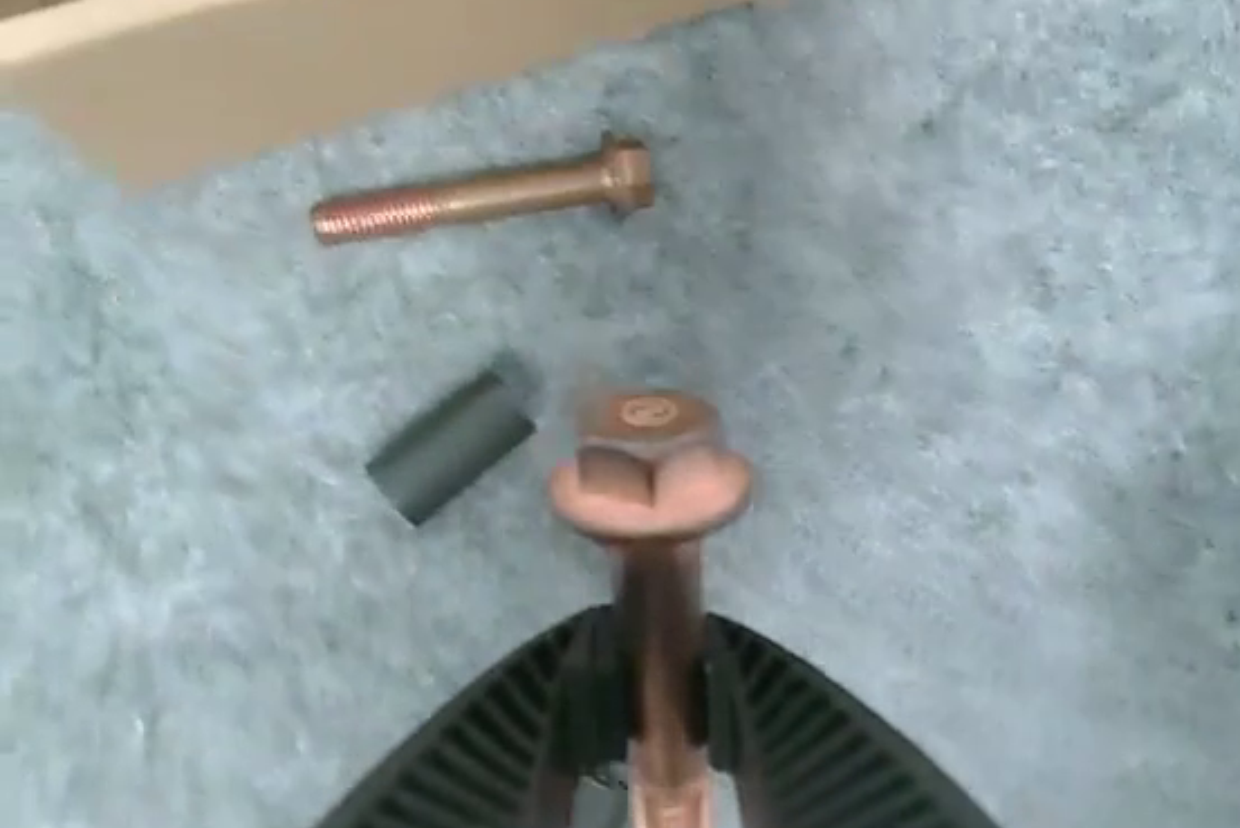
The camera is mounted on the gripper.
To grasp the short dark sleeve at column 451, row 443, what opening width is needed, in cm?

roughly 1.8 centimetres

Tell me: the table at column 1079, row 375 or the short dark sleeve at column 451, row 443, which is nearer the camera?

the short dark sleeve

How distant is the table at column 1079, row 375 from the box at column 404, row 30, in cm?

roughly 18.2 centimetres

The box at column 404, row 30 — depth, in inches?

roughly 7.5 inches

